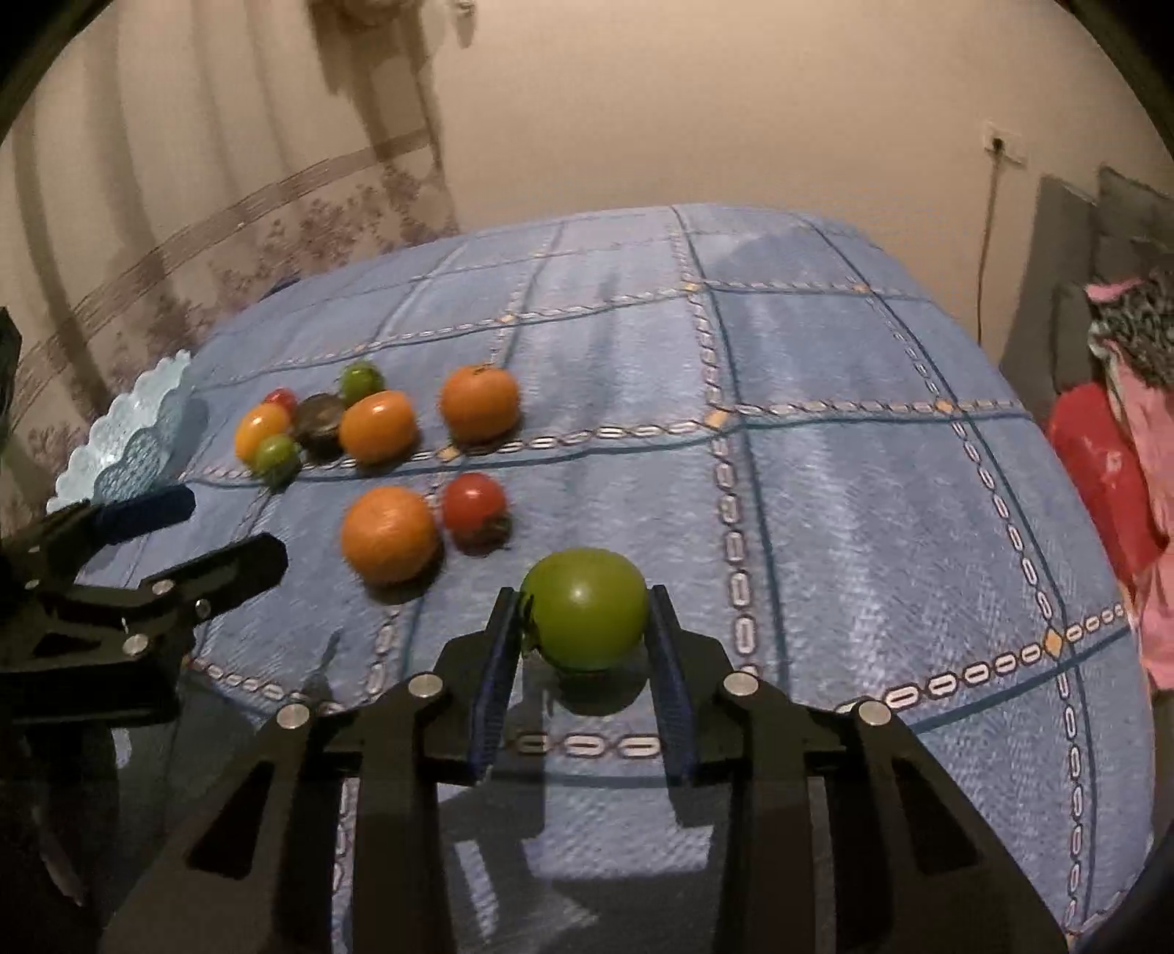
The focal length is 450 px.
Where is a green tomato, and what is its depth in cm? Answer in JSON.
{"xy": [585, 601], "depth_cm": 10.2}
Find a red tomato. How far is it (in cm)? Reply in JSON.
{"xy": [475, 505], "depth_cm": 16.3}
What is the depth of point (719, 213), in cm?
39.7
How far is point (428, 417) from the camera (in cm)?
23.7
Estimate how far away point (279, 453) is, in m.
0.212
